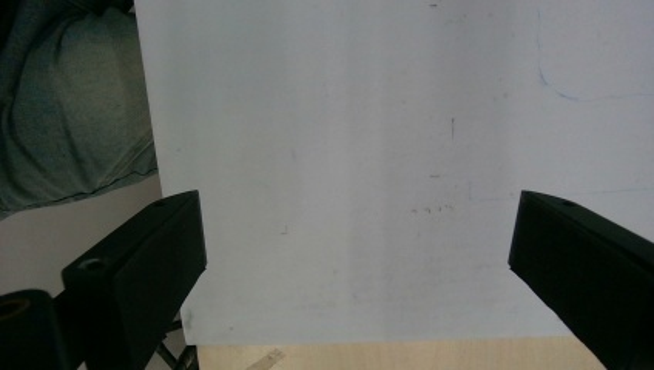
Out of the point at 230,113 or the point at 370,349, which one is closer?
the point at 230,113

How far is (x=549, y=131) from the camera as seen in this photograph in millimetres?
254

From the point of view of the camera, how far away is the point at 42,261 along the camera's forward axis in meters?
0.839

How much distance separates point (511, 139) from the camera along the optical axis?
0.256 m

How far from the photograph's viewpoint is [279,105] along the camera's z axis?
26.1 cm

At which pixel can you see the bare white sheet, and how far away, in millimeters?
(363, 154), 264 millimeters

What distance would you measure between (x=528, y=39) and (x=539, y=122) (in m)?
0.062

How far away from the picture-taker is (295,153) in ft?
0.874

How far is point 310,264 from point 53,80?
0.318m

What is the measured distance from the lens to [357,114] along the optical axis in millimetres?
259

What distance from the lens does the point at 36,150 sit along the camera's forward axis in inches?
14.00

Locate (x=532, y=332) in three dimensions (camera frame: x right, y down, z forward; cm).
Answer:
(17.4, 12.5, 28.0)

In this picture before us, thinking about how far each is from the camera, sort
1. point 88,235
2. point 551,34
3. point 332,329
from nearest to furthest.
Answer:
point 551,34 → point 332,329 → point 88,235

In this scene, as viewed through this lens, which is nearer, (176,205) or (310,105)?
(176,205)

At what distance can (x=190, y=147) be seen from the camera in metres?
0.269

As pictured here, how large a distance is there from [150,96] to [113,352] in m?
0.247

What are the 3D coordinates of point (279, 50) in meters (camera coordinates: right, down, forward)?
(-0.035, -0.102, 0.254)

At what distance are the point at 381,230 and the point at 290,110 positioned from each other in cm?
12.0
